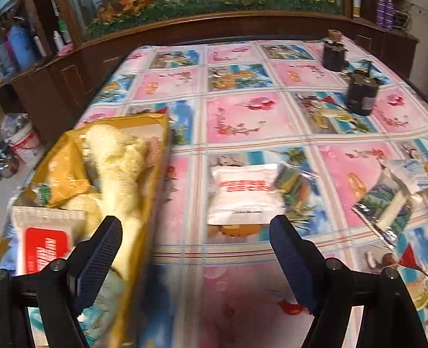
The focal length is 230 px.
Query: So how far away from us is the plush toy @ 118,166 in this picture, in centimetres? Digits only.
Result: 21.7
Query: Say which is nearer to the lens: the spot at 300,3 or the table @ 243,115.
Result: table @ 243,115
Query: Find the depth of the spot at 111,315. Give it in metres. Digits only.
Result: 0.134
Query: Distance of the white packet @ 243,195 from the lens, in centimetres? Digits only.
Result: 23.3
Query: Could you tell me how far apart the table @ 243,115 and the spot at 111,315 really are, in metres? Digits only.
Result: 0.316
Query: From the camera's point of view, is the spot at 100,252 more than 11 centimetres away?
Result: no
